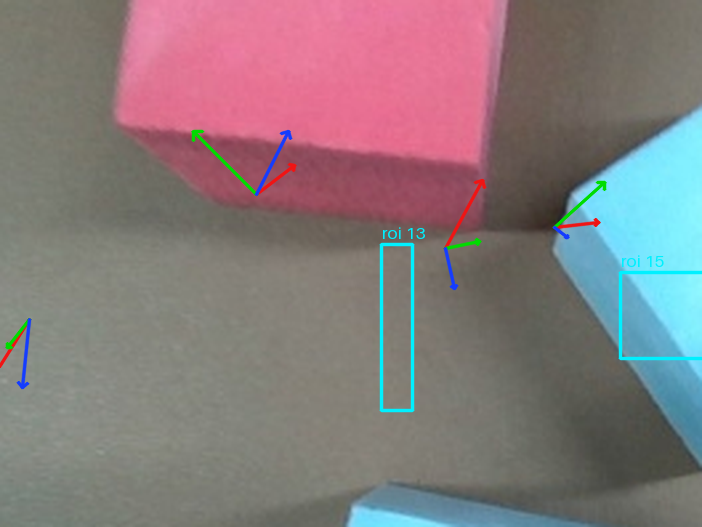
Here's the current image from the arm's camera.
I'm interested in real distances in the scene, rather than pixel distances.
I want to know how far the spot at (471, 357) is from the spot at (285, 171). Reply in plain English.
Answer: 0.059 m or so.
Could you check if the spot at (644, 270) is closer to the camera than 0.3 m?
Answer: Yes.
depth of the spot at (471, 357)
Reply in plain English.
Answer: It's about 0.224 m away.
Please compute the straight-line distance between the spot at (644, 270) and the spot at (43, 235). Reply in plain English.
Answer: About 0.136 m.
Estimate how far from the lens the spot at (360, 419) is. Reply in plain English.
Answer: Somewhere near 0.225 m.
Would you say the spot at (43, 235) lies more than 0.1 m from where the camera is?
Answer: Yes.
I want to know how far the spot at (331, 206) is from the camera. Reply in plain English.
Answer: Approximately 0.221 m.
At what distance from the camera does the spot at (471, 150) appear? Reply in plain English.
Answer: Roughly 0.171 m from the viewpoint.
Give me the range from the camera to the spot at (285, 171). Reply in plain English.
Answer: 0.196 m, roughly.
